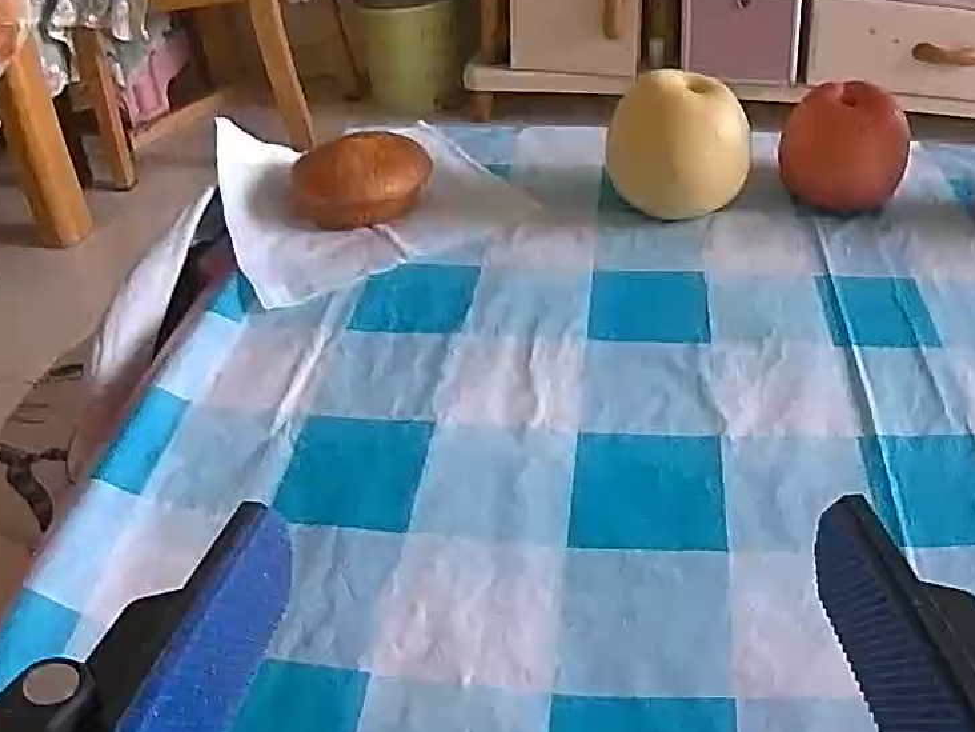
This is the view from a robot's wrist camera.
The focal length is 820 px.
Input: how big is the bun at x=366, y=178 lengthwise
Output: 7.7 centimeters.
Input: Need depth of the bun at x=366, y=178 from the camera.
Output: 42.4 centimeters.
